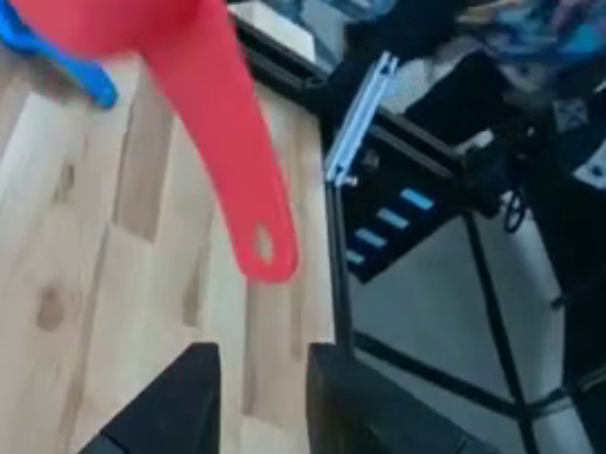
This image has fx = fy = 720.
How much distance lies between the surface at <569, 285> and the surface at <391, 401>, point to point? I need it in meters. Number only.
2.9
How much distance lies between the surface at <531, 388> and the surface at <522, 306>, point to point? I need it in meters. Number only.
0.4
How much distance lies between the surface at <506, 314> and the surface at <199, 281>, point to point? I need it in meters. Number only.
2.3
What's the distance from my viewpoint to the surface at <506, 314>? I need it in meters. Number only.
2.7
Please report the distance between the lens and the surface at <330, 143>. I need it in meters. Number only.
0.8
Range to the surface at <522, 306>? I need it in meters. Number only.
2.8
